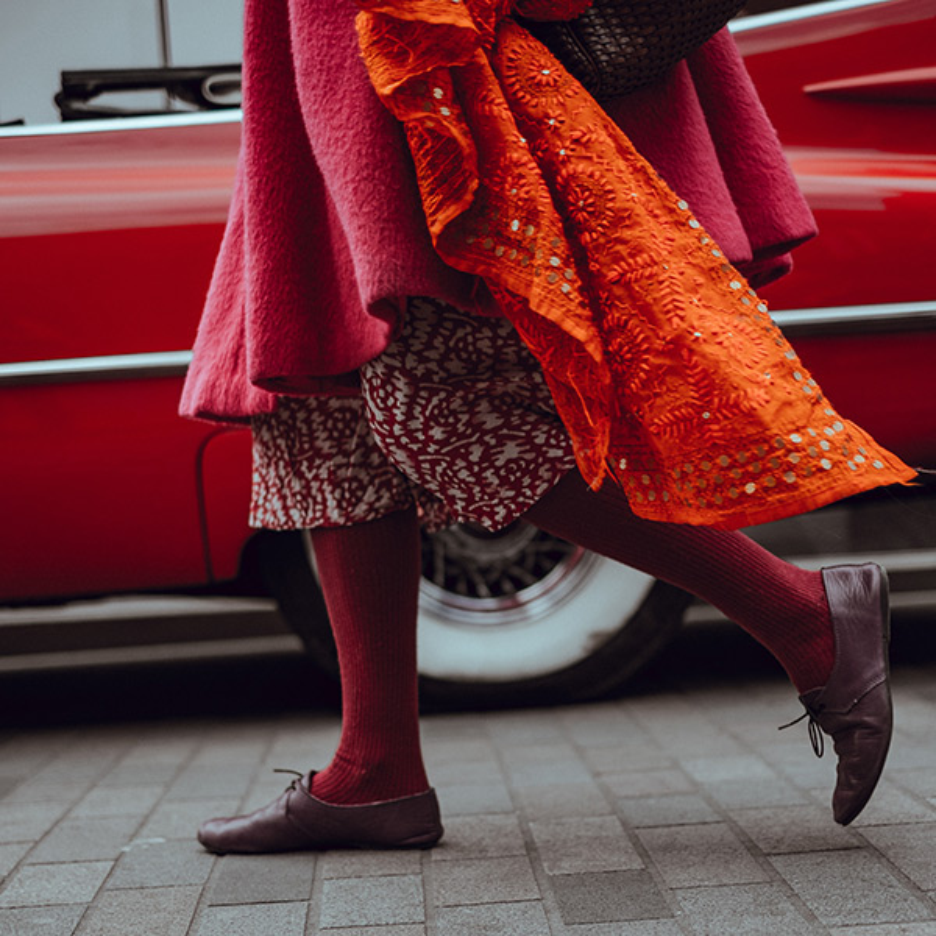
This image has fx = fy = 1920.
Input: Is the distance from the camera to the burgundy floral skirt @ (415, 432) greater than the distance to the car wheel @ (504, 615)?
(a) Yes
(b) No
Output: b
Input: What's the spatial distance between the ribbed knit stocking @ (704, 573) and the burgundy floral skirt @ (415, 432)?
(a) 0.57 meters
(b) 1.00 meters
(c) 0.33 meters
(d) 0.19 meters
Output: c
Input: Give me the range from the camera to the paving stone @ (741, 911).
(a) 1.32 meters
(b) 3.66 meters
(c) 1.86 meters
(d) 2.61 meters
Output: c
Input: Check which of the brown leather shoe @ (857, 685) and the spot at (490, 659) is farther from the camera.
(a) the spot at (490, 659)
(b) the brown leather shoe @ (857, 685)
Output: a
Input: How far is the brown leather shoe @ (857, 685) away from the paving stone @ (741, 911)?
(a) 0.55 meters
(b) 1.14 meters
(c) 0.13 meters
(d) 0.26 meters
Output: d
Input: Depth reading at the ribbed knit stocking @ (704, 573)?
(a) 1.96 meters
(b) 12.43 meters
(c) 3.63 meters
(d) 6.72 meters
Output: a
